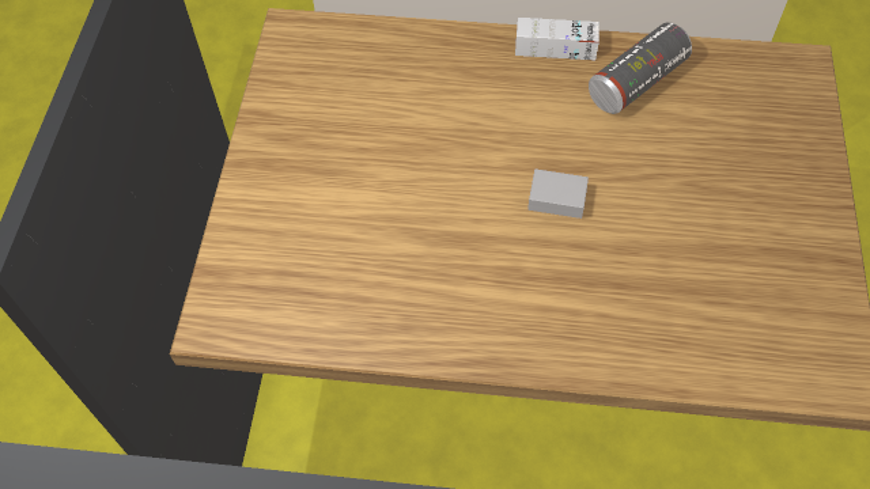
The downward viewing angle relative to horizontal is 58 degrees.
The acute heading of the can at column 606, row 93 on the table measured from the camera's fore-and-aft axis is 49 degrees.
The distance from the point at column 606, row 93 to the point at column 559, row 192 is 14.7 centimetres.
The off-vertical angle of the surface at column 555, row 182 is 90 degrees.
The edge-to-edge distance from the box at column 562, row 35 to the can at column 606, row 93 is 3.3 centimetres.
